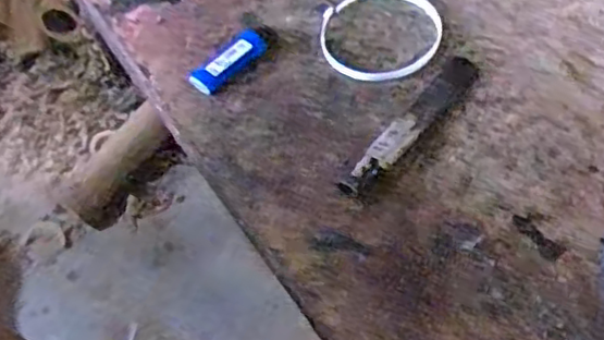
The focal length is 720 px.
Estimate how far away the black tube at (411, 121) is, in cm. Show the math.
Edge pixels: (471, 61), (348, 196)
Real size ~ 13.9 cm
Apparent size = sqrt((471 - 348)**2 + (196 - 61)**2) = 183 px
Distance from the camera = focal length * real size / apparent size = 720 * 13.9 / 183 = 54.7 cm
